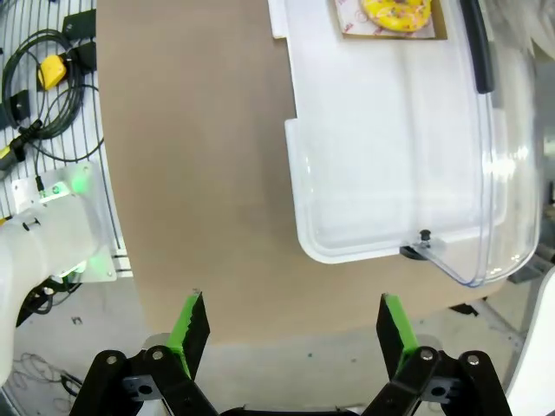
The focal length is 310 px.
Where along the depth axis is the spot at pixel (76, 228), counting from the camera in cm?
47.8 cm.
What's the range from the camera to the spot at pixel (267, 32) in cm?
34.3 cm.
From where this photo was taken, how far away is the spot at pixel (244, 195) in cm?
39.3 cm.
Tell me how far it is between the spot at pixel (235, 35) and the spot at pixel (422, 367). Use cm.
38.8 cm.
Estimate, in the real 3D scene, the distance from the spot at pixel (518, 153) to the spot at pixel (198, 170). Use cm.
44.8 cm.
